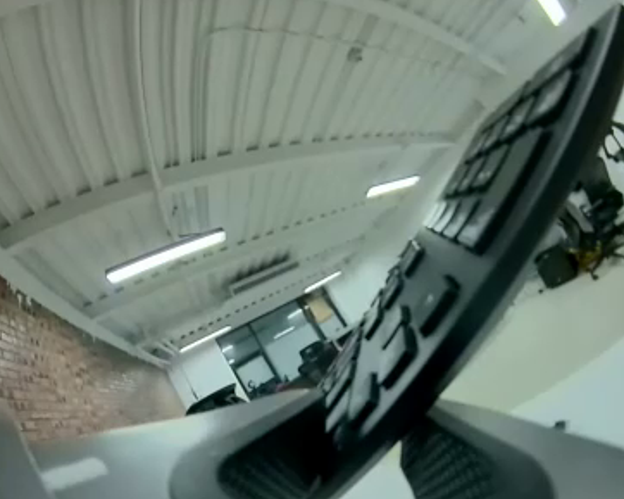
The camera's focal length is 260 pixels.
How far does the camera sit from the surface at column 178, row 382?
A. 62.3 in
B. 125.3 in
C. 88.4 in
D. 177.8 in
D
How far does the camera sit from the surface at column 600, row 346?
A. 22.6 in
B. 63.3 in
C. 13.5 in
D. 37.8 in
D
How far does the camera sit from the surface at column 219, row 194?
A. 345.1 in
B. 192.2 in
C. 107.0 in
C
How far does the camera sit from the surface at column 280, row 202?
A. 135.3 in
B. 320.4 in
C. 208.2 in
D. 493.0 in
A
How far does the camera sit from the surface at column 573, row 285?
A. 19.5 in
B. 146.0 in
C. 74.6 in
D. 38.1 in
C
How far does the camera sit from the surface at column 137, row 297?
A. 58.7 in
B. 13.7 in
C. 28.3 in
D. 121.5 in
D
